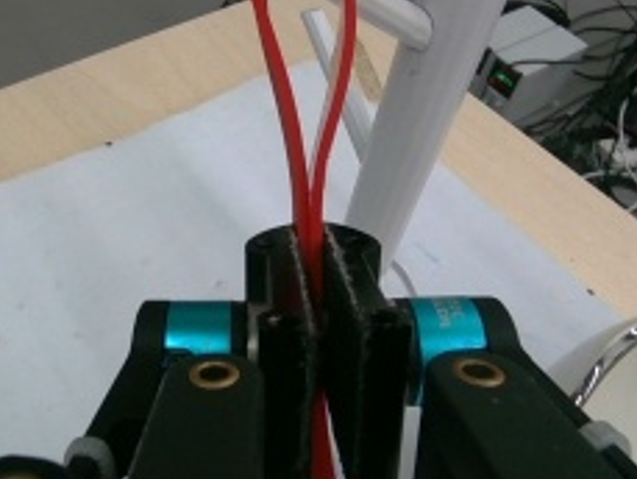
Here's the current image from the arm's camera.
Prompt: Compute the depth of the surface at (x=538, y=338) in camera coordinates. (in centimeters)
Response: 25.1 cm.

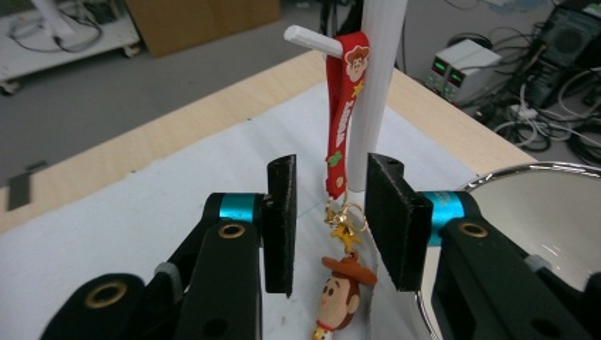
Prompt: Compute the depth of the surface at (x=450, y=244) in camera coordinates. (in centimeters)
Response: 6.6 cm.

